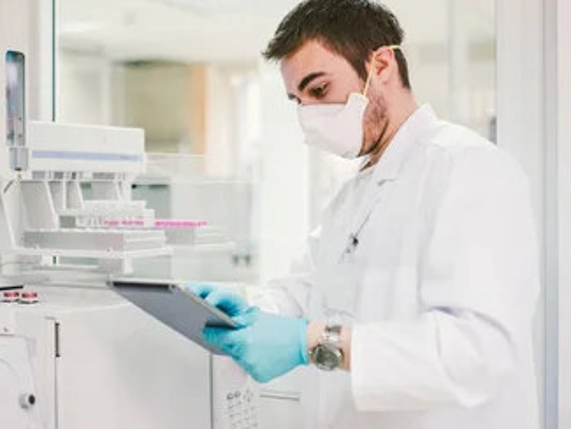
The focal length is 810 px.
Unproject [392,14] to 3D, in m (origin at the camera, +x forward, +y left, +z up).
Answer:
(1.45, -0.19, 0.36)

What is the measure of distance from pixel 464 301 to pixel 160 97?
232 cm

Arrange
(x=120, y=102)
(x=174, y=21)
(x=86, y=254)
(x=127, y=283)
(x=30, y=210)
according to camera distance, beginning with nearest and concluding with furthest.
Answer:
1. (x=127, y=283)
2. (x=86, y=254)
3. (x=30, y=210)
4. (x=120, y=102)
5. (x=174, y=21)

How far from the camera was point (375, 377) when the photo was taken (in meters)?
1.16

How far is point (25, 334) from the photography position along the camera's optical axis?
4.37 feet

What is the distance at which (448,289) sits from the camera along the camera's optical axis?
117 cm

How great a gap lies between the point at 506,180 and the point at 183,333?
58cm

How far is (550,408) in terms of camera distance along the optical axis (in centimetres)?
162

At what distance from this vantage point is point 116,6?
4.54 metres

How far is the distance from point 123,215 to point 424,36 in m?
2.52

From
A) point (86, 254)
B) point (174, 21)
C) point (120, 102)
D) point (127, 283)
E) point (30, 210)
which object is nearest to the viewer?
point (127, 283)

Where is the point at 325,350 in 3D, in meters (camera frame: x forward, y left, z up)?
(1.20, -0.06, -0.20)

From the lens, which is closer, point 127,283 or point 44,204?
point 127,283

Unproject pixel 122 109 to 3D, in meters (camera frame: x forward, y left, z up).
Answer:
(3.43, 0.68, 0.44)

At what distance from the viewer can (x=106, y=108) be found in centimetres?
380

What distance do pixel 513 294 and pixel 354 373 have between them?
261mm

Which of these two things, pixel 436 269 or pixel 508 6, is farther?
pixel 508 6

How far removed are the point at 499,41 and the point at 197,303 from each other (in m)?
0.91

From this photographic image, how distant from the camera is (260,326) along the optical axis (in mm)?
1244

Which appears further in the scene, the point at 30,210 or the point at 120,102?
the point at 120,102

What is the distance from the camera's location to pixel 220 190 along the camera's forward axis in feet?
7.68

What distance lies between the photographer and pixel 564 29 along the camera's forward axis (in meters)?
1.55

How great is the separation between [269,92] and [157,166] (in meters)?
0.47
